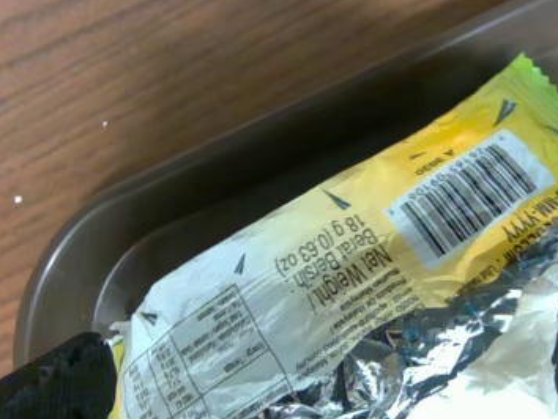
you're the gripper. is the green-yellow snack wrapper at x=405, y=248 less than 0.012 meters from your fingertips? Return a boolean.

False

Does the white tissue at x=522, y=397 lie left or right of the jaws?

My answer: right.

